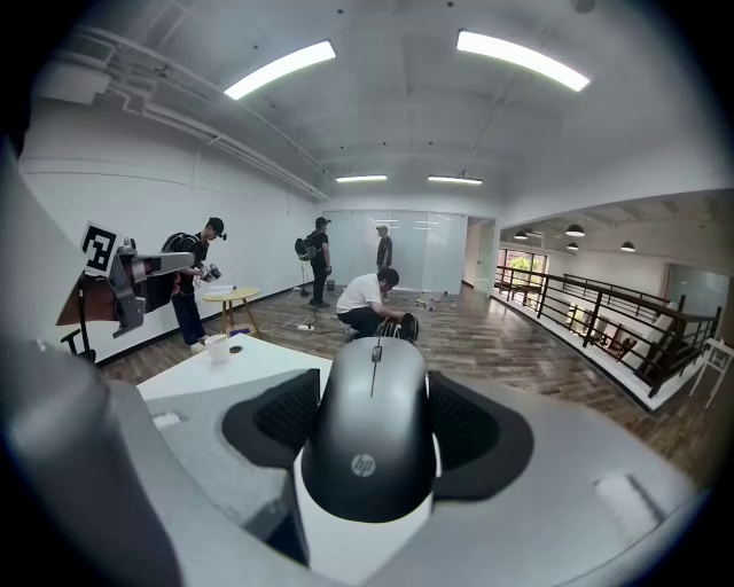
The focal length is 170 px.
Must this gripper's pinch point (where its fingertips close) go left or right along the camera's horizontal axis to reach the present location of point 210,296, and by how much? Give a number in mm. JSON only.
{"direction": "left", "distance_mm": 1417}

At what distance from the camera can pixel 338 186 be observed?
15.098ft

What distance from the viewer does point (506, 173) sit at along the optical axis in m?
3.21

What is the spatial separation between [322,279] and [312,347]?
5.051 feet

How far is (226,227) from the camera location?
228.8 centimetres

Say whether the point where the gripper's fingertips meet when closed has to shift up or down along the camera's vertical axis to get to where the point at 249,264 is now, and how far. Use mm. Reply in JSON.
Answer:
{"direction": "up", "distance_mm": 650}

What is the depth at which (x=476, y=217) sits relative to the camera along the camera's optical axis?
4.05m

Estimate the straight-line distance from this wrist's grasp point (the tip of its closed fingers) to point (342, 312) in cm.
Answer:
182.1

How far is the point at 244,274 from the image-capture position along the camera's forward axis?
9.325ft

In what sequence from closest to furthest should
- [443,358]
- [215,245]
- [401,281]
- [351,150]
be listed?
[443,358]
[215,245]
[351,150]
[401,281]

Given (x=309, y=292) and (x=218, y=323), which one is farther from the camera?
(x=309, y=292)

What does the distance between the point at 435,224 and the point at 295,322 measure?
4144 mm

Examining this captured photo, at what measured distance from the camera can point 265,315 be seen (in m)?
2.63

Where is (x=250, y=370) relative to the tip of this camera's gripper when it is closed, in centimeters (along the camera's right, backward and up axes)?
(-36.2, -33.9, -18.0)

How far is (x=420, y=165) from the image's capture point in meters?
3.75

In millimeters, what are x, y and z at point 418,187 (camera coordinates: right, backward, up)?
(1283, -4180, 2934)

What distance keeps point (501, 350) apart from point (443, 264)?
10.333 feet

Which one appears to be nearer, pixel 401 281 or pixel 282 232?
pixel 282 232

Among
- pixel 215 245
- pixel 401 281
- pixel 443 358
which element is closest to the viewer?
pixel 443 358

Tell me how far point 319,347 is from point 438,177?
381.5 cm

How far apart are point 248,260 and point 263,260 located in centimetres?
39.7

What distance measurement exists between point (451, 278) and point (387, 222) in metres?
2.36

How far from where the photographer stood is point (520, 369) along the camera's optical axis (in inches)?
54.75

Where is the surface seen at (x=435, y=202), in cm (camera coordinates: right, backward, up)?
(173.4, -418.0, 250.4)

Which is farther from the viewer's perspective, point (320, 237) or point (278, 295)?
point (278, 295)

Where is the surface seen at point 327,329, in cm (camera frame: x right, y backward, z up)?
(-60.2, -233.7, -47.9)

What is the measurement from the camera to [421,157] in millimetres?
3214
